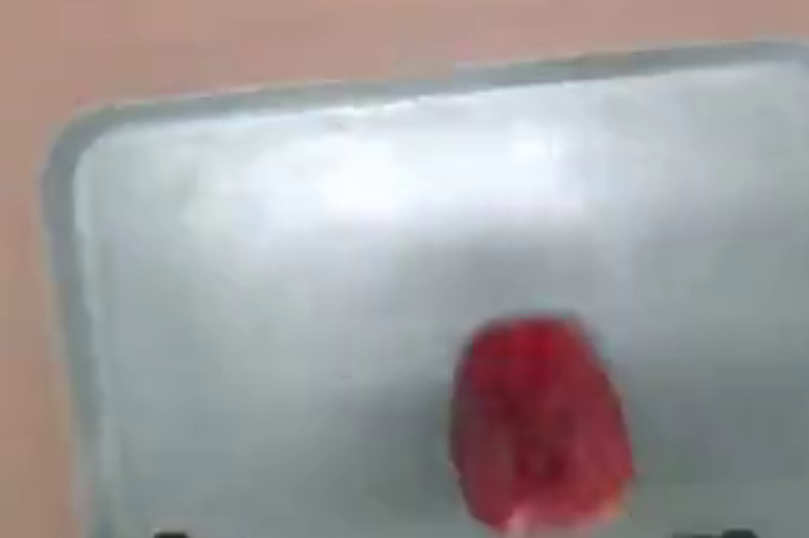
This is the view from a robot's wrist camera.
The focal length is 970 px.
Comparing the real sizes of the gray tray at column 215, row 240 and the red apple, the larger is the gray tray.
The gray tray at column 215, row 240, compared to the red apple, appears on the left side in the image.
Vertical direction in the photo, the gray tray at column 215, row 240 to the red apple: down.
